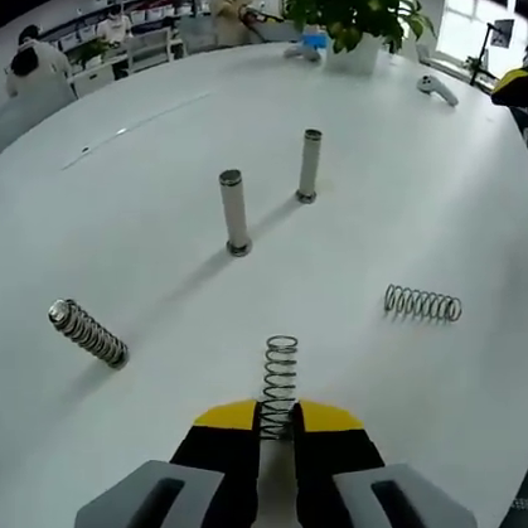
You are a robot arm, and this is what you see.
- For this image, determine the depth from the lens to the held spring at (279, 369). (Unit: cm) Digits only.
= 13
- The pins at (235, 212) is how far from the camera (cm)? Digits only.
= 14
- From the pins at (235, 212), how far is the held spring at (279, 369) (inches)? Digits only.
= 3
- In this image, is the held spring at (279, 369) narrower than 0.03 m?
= Yes.
